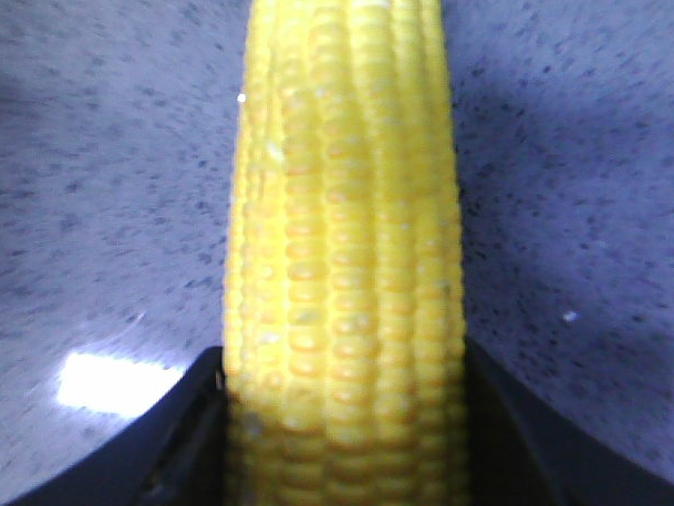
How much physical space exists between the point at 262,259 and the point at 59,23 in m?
0.146

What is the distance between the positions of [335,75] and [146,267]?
0.360 feet

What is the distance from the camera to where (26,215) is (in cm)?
18.1

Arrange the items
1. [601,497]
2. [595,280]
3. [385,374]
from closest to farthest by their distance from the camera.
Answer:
1. [601,497]
2. [385,374]
3. [595,280]

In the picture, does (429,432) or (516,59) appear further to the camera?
(516,59)

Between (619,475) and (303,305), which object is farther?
(303,305)

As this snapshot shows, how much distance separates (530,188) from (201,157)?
0.353 ft

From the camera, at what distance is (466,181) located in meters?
0.177

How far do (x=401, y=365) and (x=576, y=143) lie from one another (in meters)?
0.121

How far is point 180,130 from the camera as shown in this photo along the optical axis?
0.594 feet

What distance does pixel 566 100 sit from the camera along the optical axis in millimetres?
176

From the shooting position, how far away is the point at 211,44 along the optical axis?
182 millimetres

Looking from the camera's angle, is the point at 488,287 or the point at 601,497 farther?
the point at 488,287

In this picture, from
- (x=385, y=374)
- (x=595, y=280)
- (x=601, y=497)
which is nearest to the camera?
(x=601, y=497)

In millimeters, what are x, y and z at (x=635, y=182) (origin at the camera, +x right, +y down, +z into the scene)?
(94, -22, 175)

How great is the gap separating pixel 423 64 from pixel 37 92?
145mm

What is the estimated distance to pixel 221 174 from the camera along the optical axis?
0.180 metres

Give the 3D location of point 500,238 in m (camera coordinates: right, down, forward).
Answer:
(0.052, -0.005, 0.175)

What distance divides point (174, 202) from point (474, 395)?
0.405 ft

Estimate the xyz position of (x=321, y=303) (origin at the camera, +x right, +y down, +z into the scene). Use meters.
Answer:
(-0.003, 0.008, 0.088)

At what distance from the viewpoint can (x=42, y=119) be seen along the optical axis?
0.183m

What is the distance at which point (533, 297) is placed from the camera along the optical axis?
0.569 ft

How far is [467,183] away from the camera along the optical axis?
177mm
